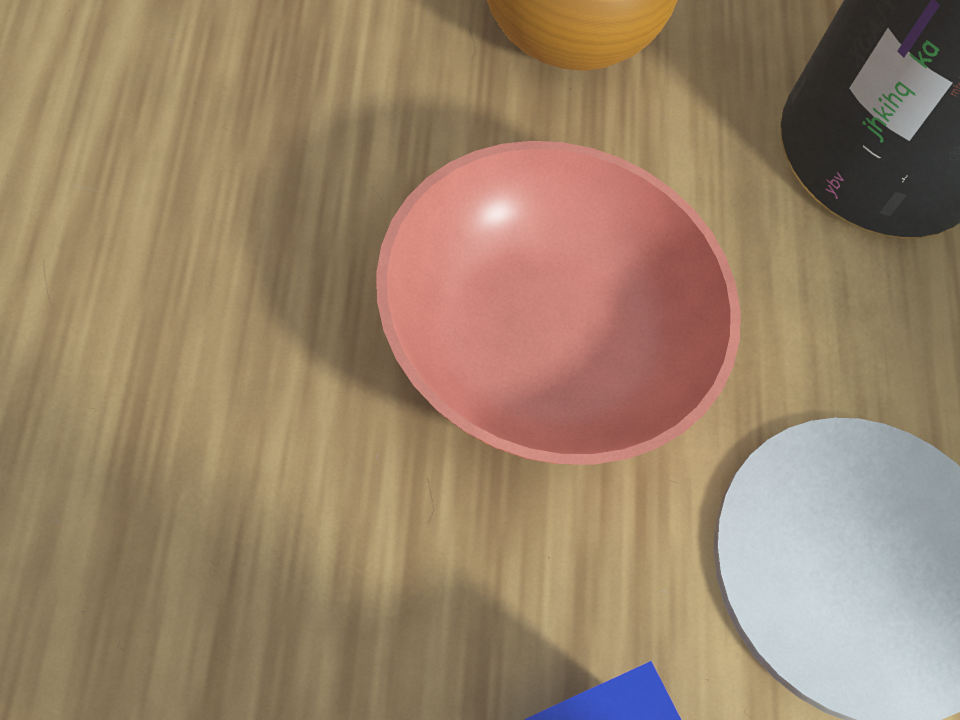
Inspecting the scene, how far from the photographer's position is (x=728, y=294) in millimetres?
378

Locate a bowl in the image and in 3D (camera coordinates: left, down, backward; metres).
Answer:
[558,302], at (-0.024, -0.018, -0.396)

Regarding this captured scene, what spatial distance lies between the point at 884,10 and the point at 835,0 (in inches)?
4.60

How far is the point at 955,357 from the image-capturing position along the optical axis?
0.414m

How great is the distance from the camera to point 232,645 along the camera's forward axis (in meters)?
0.337

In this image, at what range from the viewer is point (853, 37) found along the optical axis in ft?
1.267

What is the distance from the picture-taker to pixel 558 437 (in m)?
0.369

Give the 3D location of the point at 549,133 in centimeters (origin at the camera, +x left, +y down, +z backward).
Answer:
(-2.3, -7.6, -43.0)

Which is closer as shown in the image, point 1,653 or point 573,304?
point 1,653

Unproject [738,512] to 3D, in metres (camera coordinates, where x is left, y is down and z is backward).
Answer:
(-0.075, 0.044, -0.373)

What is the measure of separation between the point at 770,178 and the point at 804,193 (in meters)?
0.013

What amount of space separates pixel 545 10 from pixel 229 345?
14.3cm

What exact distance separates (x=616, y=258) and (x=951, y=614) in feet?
0.472

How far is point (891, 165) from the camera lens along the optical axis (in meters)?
0.398

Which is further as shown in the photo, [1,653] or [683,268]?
[683,268]

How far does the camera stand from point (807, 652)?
357 mm

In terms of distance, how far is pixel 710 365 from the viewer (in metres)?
0.373

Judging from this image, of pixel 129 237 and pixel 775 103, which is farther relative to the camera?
pixel 775 103
